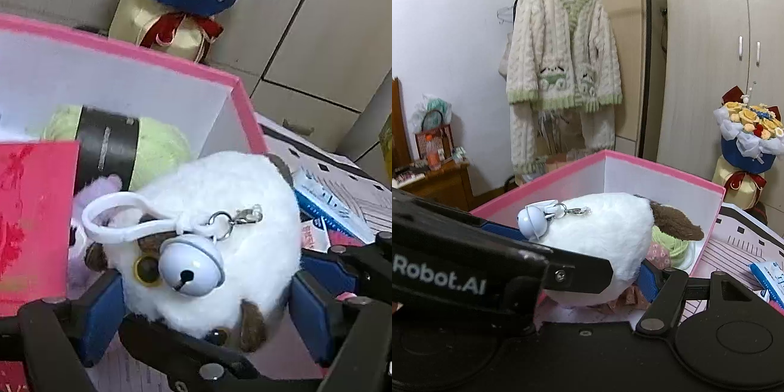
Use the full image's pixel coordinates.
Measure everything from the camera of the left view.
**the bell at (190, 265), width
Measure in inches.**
0.8 inches

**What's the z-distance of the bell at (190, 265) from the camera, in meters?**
0.134 meters

